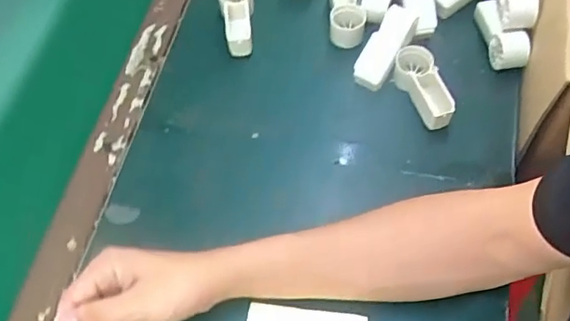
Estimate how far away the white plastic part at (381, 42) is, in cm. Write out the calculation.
Opposite edges: (409, 9), (361, 85)
Real size ≈ 9.5 cm
Apparent size = sqrt((409 - 361)^2 + (85 - 9)^2) = 90 px
Focal length ≈ 560 px
Distance = focal length * real size / apparent size = 560 * 9.5 / 90 = 59.1 cm
